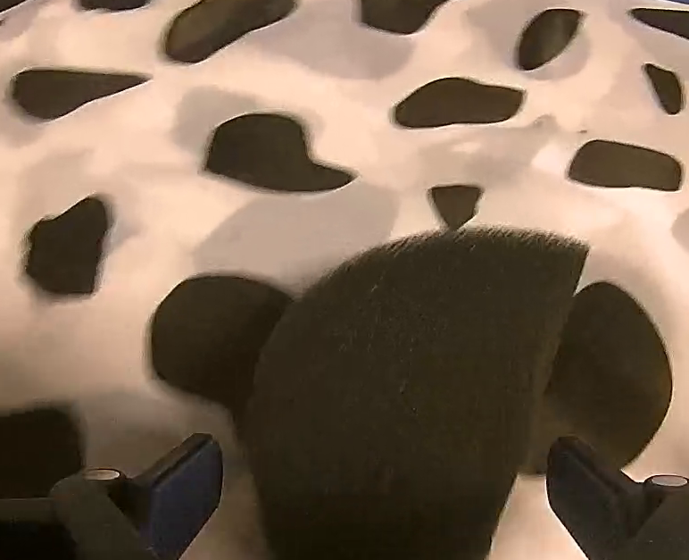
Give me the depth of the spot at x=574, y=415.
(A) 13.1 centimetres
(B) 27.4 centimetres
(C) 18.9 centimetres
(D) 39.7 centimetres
C
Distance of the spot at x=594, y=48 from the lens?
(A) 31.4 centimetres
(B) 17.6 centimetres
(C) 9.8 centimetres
A
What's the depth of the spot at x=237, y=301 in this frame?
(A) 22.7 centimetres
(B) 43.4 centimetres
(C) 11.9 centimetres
A
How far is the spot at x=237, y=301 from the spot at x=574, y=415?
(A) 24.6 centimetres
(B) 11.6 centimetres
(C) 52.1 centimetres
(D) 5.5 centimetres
B
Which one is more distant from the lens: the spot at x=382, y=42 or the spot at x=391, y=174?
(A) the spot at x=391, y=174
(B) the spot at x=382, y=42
B
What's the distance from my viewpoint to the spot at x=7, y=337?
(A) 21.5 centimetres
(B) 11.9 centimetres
A
